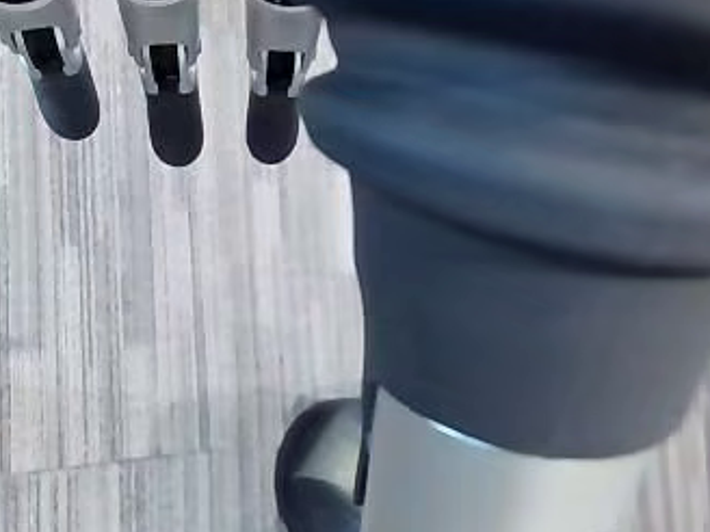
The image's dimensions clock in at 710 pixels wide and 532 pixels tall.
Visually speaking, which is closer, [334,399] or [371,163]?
[371,163]

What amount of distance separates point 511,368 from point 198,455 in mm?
628

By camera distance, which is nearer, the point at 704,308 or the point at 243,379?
the point at 704,308

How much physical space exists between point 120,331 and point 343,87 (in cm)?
59.3

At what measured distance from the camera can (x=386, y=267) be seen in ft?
0.221

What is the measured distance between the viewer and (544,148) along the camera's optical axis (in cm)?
5.7

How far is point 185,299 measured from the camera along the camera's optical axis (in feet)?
2.128

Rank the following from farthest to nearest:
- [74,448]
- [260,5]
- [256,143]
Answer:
[74,448] → [256,143] → [260,5]

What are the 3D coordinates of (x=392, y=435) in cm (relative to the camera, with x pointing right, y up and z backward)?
(0.4, -1.9, -7.4)

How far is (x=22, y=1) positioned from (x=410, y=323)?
0.103 meters

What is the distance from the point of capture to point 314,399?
730 mm

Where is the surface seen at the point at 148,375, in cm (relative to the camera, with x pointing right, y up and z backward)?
(-20.1, -10.6, -62.0)

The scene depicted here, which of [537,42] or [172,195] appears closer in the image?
[537,42]

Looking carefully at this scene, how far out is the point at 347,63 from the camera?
0.065 m

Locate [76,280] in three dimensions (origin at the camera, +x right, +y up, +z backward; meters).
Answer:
(-0.259, -0.013, -0.589)

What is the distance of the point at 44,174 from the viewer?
581 millimetres

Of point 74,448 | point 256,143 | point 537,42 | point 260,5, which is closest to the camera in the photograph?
point 537,42

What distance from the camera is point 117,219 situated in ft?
2.023

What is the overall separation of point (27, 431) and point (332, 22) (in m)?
0.592

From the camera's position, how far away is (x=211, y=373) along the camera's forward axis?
658 mm

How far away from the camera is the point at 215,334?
665 mm

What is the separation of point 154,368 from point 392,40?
24.03 inches

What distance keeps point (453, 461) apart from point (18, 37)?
0.125 meters
